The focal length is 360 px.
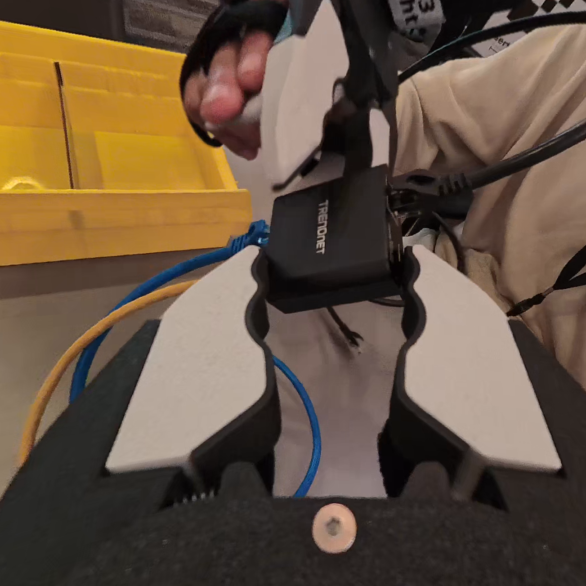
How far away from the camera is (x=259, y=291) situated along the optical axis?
0.339ft

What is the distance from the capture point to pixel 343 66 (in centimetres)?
15.9

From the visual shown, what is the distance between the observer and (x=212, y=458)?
67 millimetres

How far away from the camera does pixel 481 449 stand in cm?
6.0

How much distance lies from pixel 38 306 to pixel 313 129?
1.027ft

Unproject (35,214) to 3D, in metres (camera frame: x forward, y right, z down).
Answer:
(0.298, -0.189, -0.060)

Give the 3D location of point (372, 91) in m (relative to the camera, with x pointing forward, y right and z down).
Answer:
(0.188, 0.044, -0.110)

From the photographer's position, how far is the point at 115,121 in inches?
17.95

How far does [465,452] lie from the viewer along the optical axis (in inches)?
2.37

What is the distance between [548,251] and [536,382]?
18.19 inches

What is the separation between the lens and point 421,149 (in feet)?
1.43

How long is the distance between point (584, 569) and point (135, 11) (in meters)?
2.45

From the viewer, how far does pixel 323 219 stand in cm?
13.8

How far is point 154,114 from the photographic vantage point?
46.2 centimetres

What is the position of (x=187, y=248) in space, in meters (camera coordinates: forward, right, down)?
(0.402, -0.108, -0.049)

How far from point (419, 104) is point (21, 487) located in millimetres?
484
